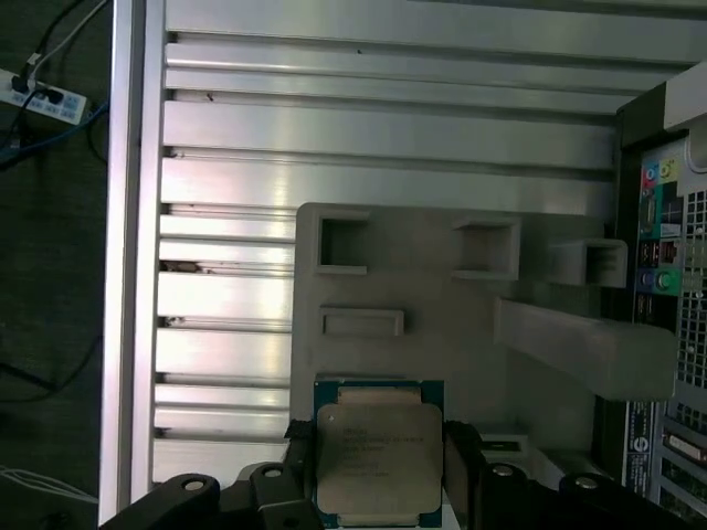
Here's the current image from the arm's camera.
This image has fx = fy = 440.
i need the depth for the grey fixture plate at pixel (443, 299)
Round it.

Roughly 30 centimeters

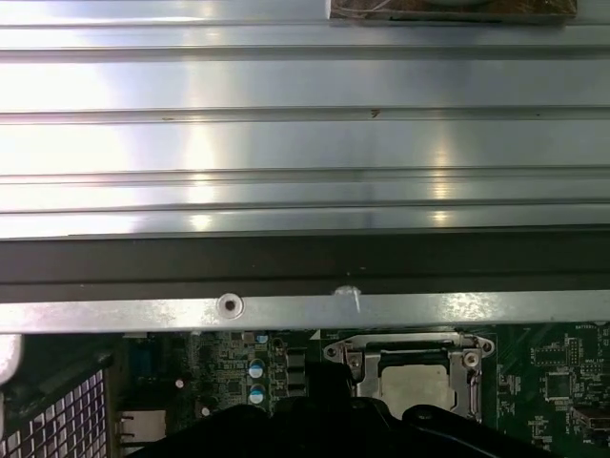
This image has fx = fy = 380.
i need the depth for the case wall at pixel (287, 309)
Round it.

Roughly 8 centimeters

